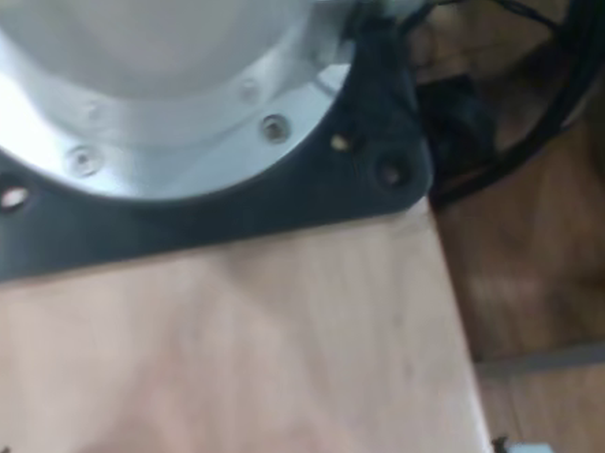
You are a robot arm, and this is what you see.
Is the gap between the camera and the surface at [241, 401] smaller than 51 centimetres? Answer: yes
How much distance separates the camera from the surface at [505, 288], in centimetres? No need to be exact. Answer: 111 centimetres, roughly.
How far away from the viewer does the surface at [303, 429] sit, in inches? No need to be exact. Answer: Close to 9 inches.
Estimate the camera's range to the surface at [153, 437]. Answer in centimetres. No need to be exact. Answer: Estimated at 23 centimetres.
